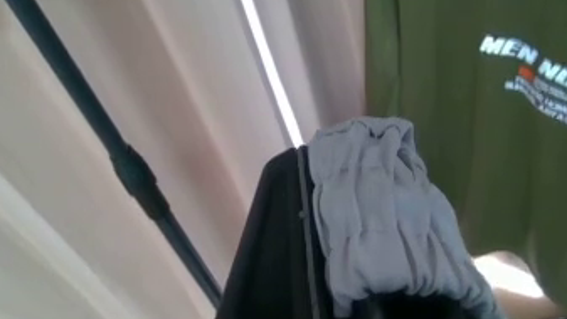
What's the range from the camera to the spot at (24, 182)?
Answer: Close to 0.777 meters.
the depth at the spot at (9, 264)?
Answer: Close to 0.953 meters.
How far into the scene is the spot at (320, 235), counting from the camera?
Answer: Looks like 0.088 meters.
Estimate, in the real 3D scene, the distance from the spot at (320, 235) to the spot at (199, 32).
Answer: Around 0.625 meters, point to point.
